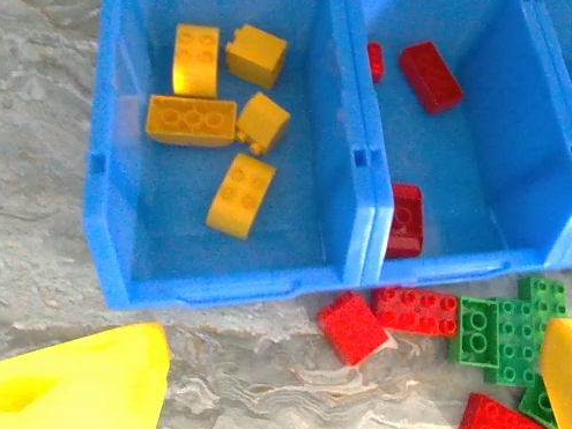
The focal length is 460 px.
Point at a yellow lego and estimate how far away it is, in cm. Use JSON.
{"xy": [244, 187], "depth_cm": 33.7}
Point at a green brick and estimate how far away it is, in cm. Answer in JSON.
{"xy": [473, 347], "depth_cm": 33.4}
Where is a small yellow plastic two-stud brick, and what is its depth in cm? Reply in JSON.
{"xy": [262, 124], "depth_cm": 35.5}
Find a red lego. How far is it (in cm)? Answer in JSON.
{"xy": [439, 93], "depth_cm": 41.1}
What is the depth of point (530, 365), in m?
0.340
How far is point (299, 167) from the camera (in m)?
0.377
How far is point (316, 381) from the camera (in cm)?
32.3
